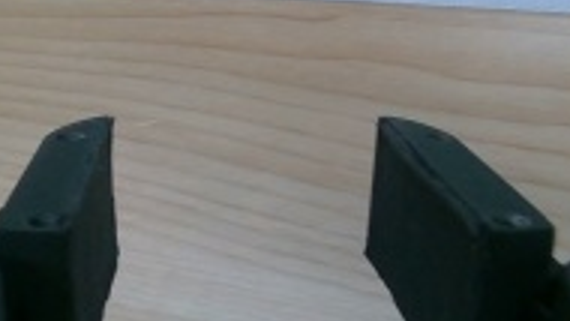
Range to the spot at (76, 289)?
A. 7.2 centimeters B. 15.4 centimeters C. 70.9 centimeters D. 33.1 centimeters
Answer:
A.
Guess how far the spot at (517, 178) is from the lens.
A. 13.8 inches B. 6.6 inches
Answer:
B.
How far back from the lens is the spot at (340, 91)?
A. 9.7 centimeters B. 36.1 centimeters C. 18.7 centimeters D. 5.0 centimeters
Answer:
C.
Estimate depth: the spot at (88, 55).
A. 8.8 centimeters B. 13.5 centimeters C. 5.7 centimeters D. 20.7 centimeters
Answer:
D.
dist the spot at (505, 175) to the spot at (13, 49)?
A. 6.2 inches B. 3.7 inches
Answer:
A.
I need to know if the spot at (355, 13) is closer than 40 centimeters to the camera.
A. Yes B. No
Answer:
A.
